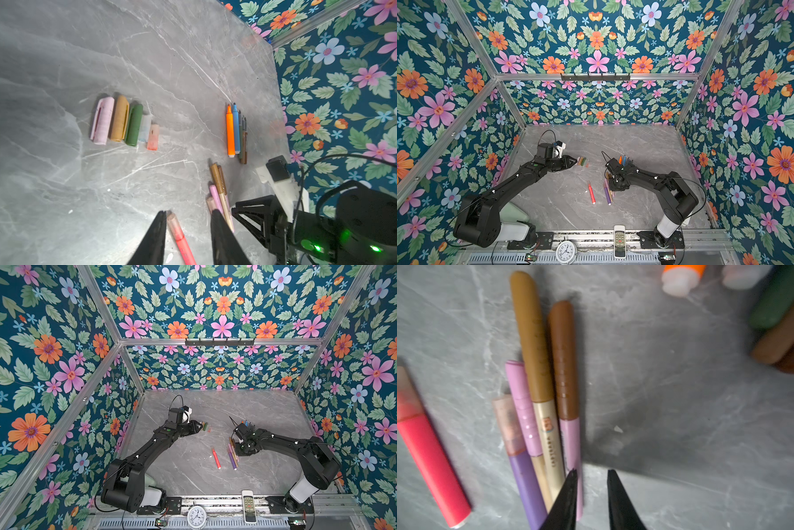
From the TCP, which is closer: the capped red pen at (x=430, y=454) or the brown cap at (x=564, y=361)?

The brown cap

